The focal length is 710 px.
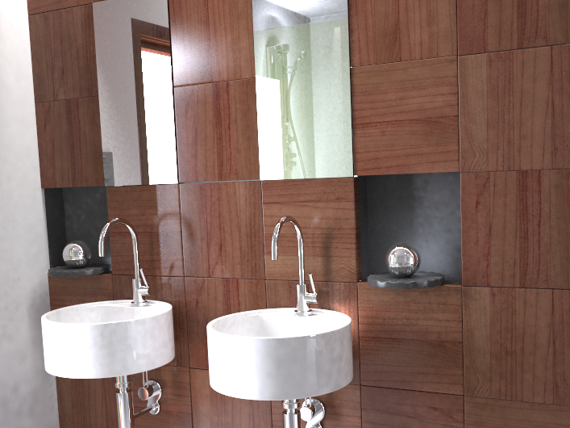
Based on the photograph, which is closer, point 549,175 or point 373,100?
point 549,175

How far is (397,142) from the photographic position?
207 centimetres

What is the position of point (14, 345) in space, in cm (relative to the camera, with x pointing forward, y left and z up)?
(258, 98, -47)

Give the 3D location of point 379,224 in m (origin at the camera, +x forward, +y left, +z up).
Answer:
(2.23, -0.29, -0.03)

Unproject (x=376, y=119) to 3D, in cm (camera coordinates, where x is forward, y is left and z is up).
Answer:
(209, -27, 27)

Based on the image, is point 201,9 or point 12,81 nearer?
point 201,9

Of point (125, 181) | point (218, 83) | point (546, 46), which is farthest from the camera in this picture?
point (125, 181)

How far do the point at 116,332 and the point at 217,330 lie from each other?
1.02ft

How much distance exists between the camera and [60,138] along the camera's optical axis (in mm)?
2648

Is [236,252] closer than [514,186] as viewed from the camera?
No

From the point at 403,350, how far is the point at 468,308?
23 centimetres

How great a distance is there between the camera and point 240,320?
2197 mm

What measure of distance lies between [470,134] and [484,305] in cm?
48

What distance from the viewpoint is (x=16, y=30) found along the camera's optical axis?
2625 mm

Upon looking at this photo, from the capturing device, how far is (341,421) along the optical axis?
221cm

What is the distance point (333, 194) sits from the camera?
2.17m

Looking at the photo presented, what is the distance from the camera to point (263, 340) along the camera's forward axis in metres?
1.84

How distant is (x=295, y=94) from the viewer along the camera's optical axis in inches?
86.5

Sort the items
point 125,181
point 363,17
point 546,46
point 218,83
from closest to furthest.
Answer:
point 546,46 < point 363,17 < point 218,83 < point 125,181

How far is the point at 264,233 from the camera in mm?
2285

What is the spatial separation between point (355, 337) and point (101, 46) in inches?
52.4

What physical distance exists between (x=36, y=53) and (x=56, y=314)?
0.98 m

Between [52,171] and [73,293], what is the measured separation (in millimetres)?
460
